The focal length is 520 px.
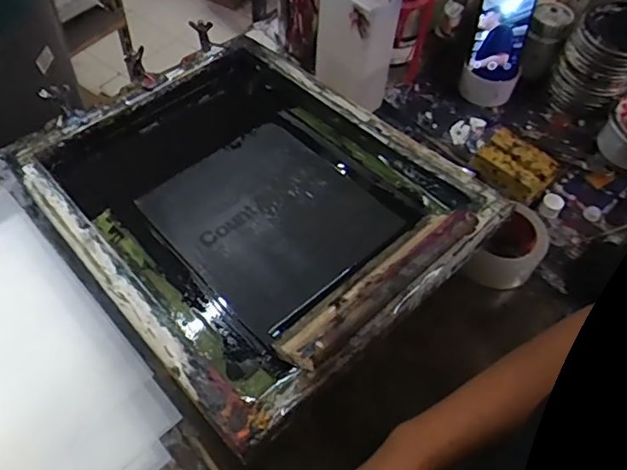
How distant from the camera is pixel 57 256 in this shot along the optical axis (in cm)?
63.9

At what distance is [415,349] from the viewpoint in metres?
0.75

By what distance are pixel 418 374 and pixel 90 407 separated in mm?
436

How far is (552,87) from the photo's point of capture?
0.81 m

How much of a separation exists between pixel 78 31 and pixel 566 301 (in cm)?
150.6

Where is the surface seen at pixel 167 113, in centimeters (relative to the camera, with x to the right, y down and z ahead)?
(-21.9, -18.2, 77.2)

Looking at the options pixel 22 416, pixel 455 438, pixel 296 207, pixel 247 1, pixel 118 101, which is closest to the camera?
pixel 455 438

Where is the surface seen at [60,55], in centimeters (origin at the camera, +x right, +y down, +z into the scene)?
(-45.5, -32.4, 91.6)

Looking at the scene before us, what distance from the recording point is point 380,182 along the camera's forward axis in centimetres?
68.4

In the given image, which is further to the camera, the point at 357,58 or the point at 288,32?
the point at 288,32

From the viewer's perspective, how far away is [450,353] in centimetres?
73.5

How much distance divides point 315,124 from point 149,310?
363 mm

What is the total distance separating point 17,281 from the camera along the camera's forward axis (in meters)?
0.62

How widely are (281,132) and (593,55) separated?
0.44m

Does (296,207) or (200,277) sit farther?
(296,207)

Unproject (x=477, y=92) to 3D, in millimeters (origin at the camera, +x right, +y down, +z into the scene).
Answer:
(247, -216, 790)

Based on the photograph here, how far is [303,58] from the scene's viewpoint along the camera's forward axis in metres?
0.87

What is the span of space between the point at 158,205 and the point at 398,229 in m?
0.30

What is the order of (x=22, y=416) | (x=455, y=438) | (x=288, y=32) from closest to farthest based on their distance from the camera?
(x=455, y=438), (x=22, y=416), (x=288, y=32)

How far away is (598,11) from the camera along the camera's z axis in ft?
2.40

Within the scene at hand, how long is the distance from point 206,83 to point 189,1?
68.03 inches

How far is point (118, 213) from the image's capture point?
64.5cm

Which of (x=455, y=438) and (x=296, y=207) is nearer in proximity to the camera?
(x=455, y=438)
